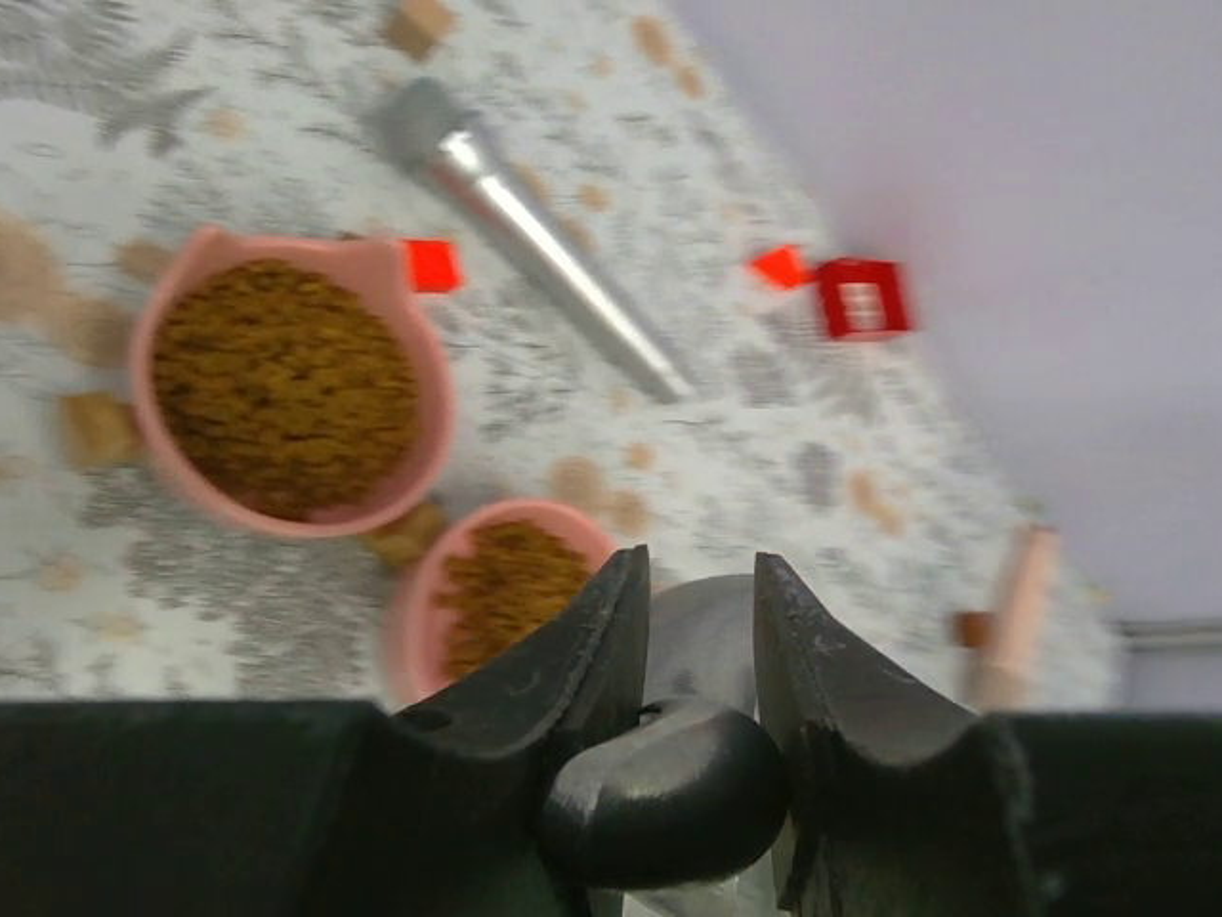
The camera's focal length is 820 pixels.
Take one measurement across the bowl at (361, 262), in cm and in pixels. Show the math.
Physical size ~ 12.5 cm
Opposite edges: (130, 373), (453, 397)
Size in pixels = sqrt((453 - 130)**2 + (397 - 373)**2) = 324 px
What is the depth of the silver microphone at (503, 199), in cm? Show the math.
Physical size ~ 21.8 cm
Opposite edges: (395, 98), (683, 366)
Size in pixels = sqrt((683 - 395)**2 + (366 - 98)**2) = 393 px
Distance from the camera = focal length * physical size / size in pixels = 820 * 21.8 / 393 = 45.5 cm
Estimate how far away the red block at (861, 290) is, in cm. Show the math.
Physical size ~ 6.9 cm
Opposite edges: (854, 259), (873, 339)
Size in pixels = sqrt((873 - 854)**2 + (339 - 259)**2) = 82 px
Distance from the camera = focal length * physical size / size in pixels = 820 * 6.9 / 82 = 69.0 cm
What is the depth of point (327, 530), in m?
0.33
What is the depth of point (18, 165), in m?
0.33
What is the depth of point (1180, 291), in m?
0.67
